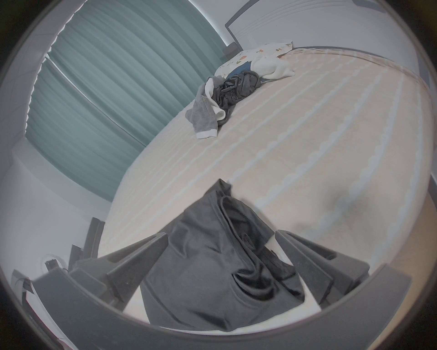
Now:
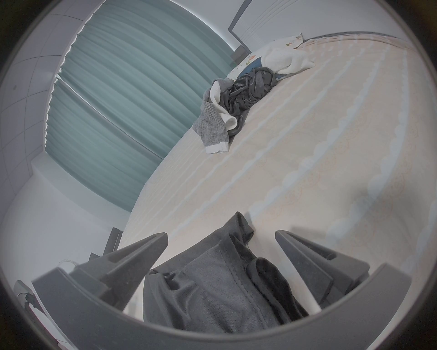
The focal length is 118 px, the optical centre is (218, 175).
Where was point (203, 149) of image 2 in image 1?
[193, 135]
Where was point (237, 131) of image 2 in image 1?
[225, 121]
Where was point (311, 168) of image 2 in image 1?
[274, 147]
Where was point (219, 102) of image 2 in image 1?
[212, 97]
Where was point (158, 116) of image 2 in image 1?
[144, 102]
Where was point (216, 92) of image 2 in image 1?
[210, 88]
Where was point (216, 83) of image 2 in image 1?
[211, 79]
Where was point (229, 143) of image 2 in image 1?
[218, 130]
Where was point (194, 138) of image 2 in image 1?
[183, 125]
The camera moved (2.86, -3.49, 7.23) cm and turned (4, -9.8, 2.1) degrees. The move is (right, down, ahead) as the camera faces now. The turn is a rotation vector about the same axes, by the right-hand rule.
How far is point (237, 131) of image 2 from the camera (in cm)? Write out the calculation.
In image 1: (225, 121)
Lens distortion: small
Corrected for the turn = (225, 121) rotated by (-4, 9.8, -2.1) degrees = (243, 129)
Parallax in x = 243 - 237 = 6 px, too small to triangulate
Depth by eye ~ 29.5 cm
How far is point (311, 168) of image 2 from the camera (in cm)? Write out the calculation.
In image 1: (274, 147)
Lens distortion: too large to triangulate
Depth by eye ~ 11.6 cm
